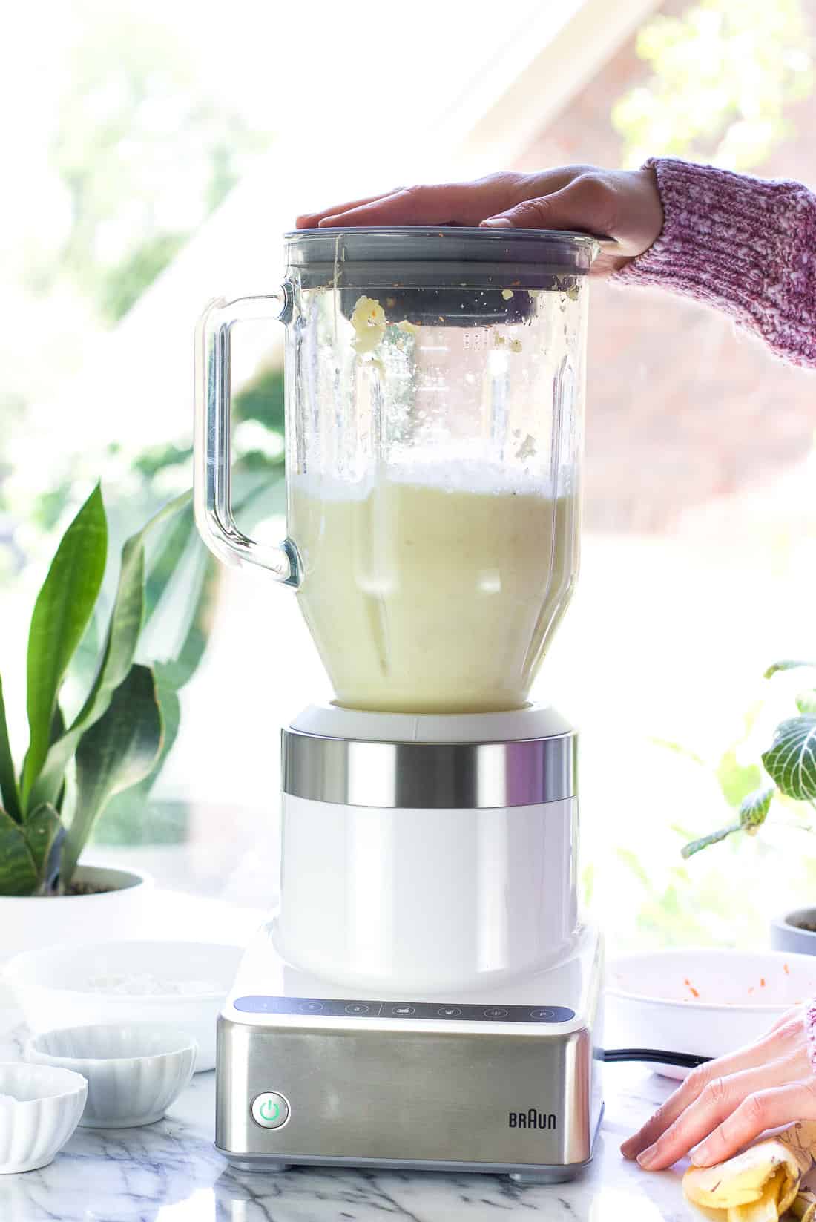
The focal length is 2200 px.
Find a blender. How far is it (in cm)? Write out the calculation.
Pixel: (423, 710)
Edges: (415, 1165), (423, 234)
Size in pixels = √((423 − 415)² + (1165 − 234)²) = 931 px
True size ≈ 42.7 cm
Distance = focal length × true size ÷ size in pixels = 2200 × 42.7 ÷ 931 = 100.9 cm
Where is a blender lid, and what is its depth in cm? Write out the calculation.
Pixel: (438, 257)
Edges: (286, 257), (594, 257)
Size in pixels = 594 − 286 = 308 px
True size ≈ 14.0 cm
Distance = focal length × true size ÷ size in pixels = 2200 × 14.0 ÷ 308 = 100.0 cm
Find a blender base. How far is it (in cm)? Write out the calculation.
Pixel: (415, 1072)
Edges: (220, 1072), (601, 1068)
Size in pixels = √((601 − 220)² + (1072 − 1068)²) = 381 px
True size ≈ 16.9 cm
Distance = focal length × true size ÷ size in pixels = 2200 × 16.9 ÷ 381 = 97.6 cm
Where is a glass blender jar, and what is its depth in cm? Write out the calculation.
Pixel: (419, 453)
Edges: (412, 230), (423, 710)
Size in pixels = √((423 − 412)² + (710 − 230)²) = 480 px
True size ≈ 22.3 cm
Distance = focal length × true size ÷ size in pixels = 2200 × 22.3 ÷ 480 = 102.2 cm
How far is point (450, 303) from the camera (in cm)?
100.7
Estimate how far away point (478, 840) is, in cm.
99.6
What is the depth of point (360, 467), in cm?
101.9
